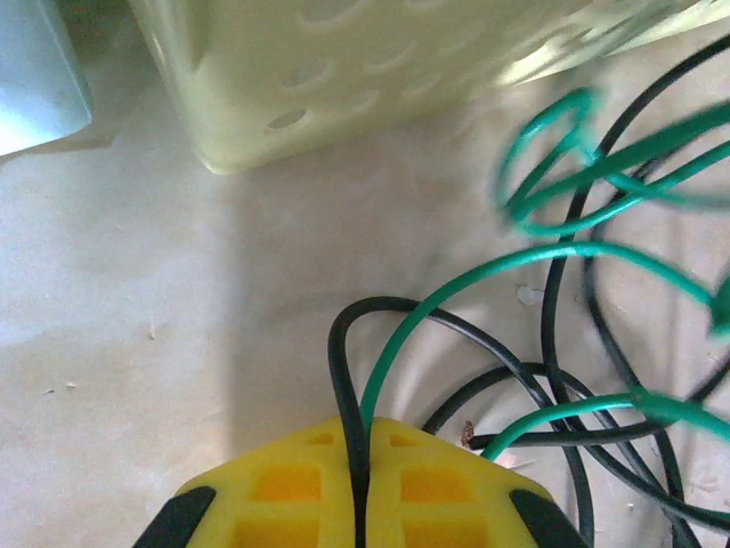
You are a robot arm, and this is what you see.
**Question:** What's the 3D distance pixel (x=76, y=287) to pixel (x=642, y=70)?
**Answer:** ~0.171 m

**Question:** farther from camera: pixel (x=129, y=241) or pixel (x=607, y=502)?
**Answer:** pixel (x=607, y=502)

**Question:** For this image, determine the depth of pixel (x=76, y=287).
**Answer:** ~0.085 m

